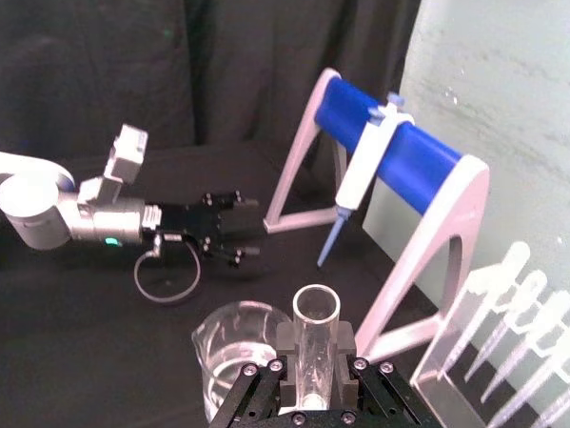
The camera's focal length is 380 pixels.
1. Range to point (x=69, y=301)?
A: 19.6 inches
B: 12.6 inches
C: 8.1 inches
A
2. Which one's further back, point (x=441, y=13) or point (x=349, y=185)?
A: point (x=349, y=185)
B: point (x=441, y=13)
B
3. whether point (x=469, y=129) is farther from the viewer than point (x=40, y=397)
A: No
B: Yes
B
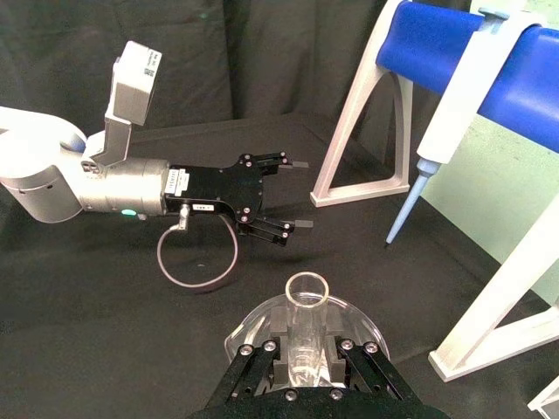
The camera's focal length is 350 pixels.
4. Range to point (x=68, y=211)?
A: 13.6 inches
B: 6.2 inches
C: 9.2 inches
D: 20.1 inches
A
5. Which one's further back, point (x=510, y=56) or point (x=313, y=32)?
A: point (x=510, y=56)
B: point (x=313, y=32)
B
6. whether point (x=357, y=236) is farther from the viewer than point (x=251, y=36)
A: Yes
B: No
B
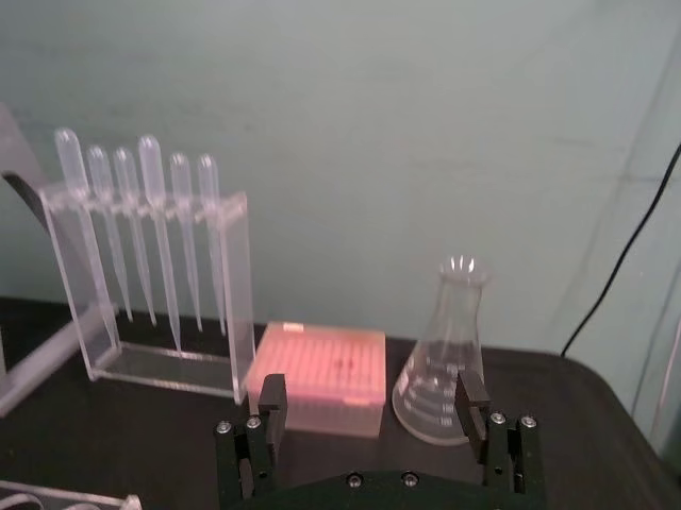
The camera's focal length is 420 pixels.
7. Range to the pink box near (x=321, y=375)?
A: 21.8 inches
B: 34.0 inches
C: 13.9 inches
C
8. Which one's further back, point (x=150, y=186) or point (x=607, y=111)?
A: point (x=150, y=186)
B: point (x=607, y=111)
B
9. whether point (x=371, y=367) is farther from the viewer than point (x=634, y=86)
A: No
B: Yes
A
